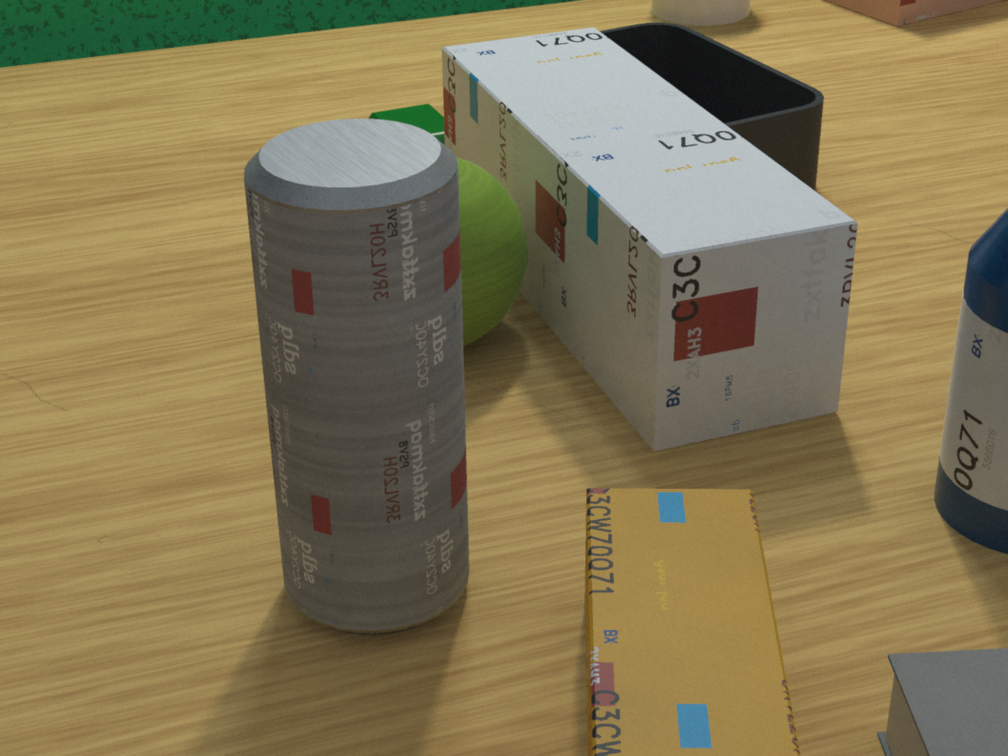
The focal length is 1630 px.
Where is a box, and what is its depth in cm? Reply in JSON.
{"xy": [657, 237], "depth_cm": 50.5}
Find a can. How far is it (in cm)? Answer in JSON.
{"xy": [363, 369], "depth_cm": 40.4}
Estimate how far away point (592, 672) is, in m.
0.38
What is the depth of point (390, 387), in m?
0.41
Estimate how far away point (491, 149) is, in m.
0.63
